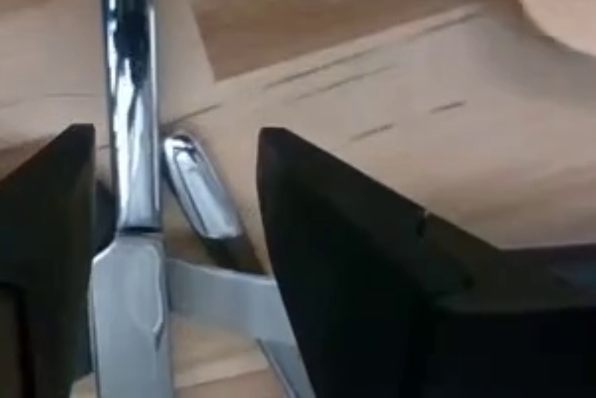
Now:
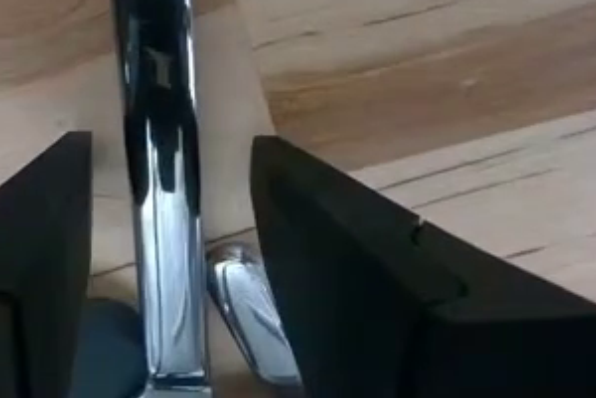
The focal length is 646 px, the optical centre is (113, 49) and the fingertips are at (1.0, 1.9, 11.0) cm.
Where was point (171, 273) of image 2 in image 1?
[137, 155]
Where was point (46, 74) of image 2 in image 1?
[36, 3]
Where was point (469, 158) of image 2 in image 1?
[341, 57]
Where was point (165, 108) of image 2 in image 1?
[132, 30]
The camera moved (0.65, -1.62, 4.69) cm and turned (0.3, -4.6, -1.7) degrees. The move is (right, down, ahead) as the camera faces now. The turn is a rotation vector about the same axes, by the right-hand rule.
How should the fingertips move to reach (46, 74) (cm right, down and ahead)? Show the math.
In image 1: (36, 3)
Lens distortion: small
Without the rotation = (36, 3) rotated by (-0.3, 4.6, 1.7) degrees = (90, 5)
Disparity in y = 5 - 74 = -69 px
Pixels from centre = 5 - 49 = -44 px
Depth = (focal length * move down - pixels from centre * move ahead) / disparity = (646 * (-1.62) - (-44) * 4.69) / (-69) = (-1046.52 - (-206.36)) / (-69) = -840.16 / (-69) = 12.2 cm
Right of the camera = (x - centre x) * depth / focal length = (46 - 113) * 12.2 / 646 = -1.3 cm
Down from the camera = (y - centre y) * depth / focal length = (74 - 49) * 12.2 / 646 = 0.5 cm
Offset = (right, down, depth) - fingertips = (-1.3, 0.5, 12.2) - (1.0, 1.9, 11.0) = (-2.3, -1.4, 1.2) cm
Between the fingers? no
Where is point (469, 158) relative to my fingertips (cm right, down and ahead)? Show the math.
In image 1: (341, 57)
Lens distortion: small
Without the rotation = (341, 57) rotated by (-0.3, 4.6, 1.7) degrees = (401, 68)
Disparity in y = 68 - 158 = -90 px
Pixels from centre = 68 - 49 = 19 px
Depth = (focal length * move down - pixels from centre * move ahead) / disparity = (646 * (-1.62) - 19 * 4.69) / (-90) = (-1046.52 - 89.11) / (-90) = -1135.63 / (-90) = 12.6 cm
Right of the camera = (x - centre x) * depth / focal length = (469 - 113) * 12.6 / 646 = 6.9 cm
Down from the camera = (y - centre y) * depth / focal length = (158 - 49) * 12.6 / 646 = 2.1 cm
Offset = (right, down, depth) - fingertips = (6.9, 2.1, 12.6) - (1.0, 1.9, 11.0) = (5.9, 0.2, 1.6) cm
Between the fingers? no
